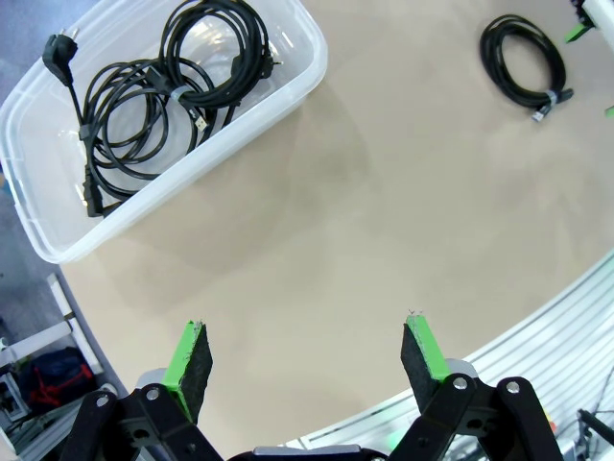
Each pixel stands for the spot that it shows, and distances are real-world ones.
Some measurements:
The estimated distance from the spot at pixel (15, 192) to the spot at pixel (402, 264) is 43 centimetres.
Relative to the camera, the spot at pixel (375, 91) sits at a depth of 36 centimetres.
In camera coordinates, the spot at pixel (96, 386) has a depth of 131 centimetres.
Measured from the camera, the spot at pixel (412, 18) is 35 centimetres away.
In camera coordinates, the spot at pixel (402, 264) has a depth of 37 centimetres.
